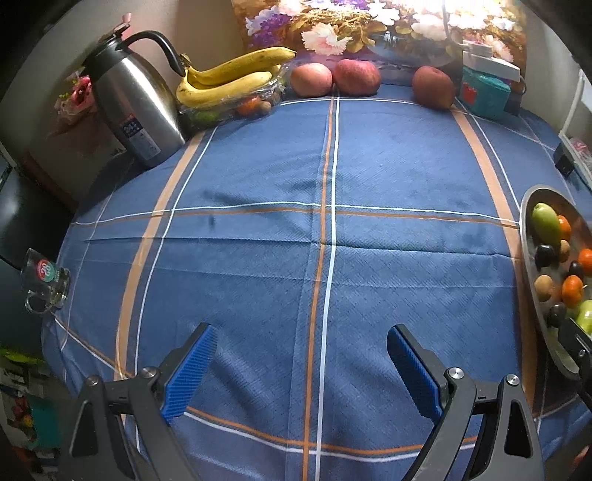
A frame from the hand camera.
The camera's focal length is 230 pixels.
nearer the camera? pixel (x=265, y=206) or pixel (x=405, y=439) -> Pixel (x=405, y=439)
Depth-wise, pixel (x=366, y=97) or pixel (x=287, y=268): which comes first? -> Pixel (x=287, y=268)
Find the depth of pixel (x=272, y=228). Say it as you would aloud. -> Twenty-one centimetres
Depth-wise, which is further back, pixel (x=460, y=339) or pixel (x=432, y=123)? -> Pixel (x=432, y=123)
